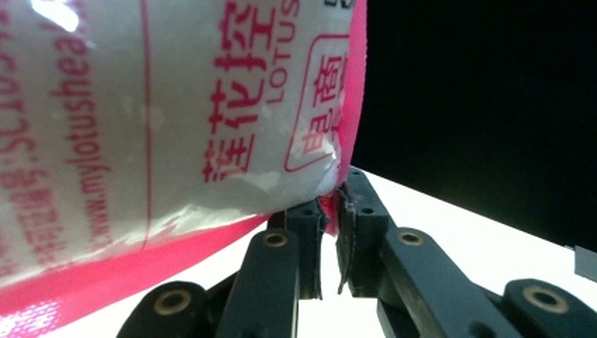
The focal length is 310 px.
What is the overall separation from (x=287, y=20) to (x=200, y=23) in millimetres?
17

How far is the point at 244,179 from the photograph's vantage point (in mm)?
71

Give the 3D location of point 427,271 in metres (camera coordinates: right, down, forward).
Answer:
(0.026, 0.020, 0.060)

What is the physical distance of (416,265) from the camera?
0.062 meters

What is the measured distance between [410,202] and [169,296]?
28.8 centimetres

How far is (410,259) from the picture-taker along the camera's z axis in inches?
2.50

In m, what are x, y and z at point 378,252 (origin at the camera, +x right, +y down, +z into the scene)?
(0.021, 0.022, 0.077)

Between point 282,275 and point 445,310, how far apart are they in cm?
2.9

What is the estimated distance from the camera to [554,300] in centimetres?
5.5

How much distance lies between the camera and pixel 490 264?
0.770 ft

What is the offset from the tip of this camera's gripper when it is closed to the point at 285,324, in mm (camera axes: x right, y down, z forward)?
(-13, 18, -64)

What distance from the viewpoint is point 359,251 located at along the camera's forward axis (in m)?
0.079

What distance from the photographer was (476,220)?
0.951 feet

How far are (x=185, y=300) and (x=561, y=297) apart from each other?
0.228 feet

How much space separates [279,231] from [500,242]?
262mm

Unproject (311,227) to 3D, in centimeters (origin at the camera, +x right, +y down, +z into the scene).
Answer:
(0.4, 1.6, 8.0)

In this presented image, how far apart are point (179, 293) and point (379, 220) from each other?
1.91 inches

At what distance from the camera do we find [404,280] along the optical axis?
0.061 metres

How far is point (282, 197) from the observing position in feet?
0.268
